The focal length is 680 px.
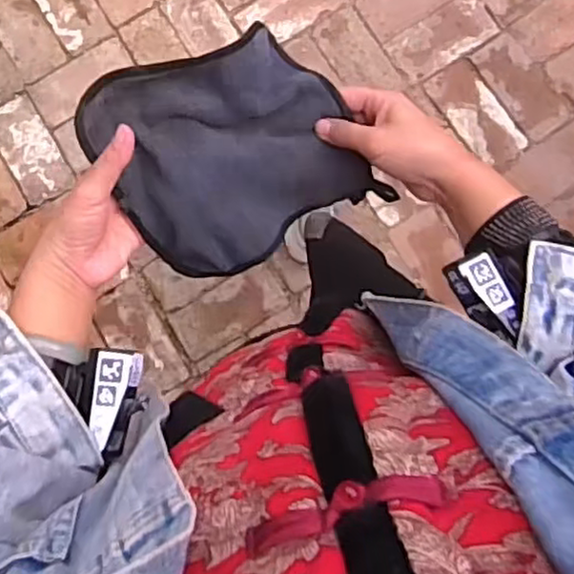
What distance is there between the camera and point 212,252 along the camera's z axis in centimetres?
53.4

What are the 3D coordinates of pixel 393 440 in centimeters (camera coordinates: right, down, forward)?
(4.7, 6.5, 33.3)

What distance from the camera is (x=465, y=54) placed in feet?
4.885

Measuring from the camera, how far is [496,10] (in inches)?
59.06

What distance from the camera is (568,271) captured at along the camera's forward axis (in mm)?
467

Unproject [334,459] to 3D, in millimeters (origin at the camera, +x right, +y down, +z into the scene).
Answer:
(20, 73, 328)

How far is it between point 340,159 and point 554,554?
35.3cm

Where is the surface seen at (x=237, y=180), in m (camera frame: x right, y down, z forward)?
(-0.038, -0.084, 0.520)

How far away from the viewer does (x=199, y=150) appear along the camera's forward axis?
0.505 metres

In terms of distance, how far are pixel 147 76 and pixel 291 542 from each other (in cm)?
33.2

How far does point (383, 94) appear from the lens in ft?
1.747

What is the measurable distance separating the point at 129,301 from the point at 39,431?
1.056 metres

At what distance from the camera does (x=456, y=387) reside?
1.164 ft

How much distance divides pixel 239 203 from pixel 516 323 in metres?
0.212

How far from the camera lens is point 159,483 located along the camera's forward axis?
34.1 centimetres

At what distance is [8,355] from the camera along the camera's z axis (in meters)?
0.449
